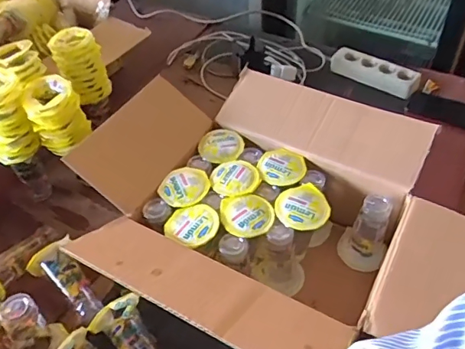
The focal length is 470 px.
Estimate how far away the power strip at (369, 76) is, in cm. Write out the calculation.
Opposite edges: (331, 57), (418, 88)
Actual span ≈ 21.1 cm
Span in the image = √((418 − 331)² + (88 − 57)²) = 92 px
Distance = focal length × actual span / span in the image = 470 × 21.1 / 92 = 107.8 cm
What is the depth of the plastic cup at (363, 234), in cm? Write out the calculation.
Opposite edges: (380, 195), (355, 270)
Actual span ≈ 11.9 cm
Span in the image = √((380 − 355)² + (270 − 195)²) = 79 px
Distance = focal length × actual span / span in the image = 470 × 11.9 / 79 = 70.8 cm
